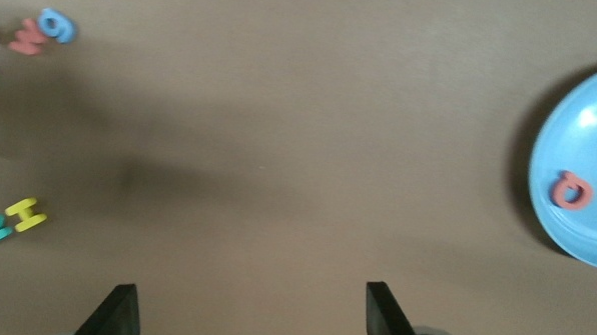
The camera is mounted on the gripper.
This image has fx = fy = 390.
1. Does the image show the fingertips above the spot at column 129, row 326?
Yes.
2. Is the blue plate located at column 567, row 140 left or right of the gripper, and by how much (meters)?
For the blue plate located at column 567, row 140: 0.280 meters right.
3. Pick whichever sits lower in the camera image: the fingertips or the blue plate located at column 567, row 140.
In the camera image, the fingertips appear lower than the blue plate located at column 567, row 140.
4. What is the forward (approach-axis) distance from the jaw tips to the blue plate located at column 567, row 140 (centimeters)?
Looks like 19.6 centimeters.
